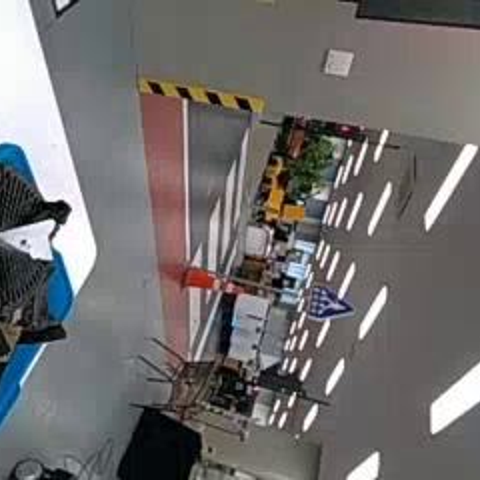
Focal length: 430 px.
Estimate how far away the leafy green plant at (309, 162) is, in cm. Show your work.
Real size ≈ 137.3 cm
Endpoints: (300, 199), (315, 141)
Size in pixels = √((315 − 300)² + (199 − 141)²) = 60 px
Depth = focal length × real size ÷ size in pixels = 430 × 137.3 ÷ 60 = 984.0 cm
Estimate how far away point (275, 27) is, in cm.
221.5
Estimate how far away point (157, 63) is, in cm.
258.4
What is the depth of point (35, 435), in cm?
259.7
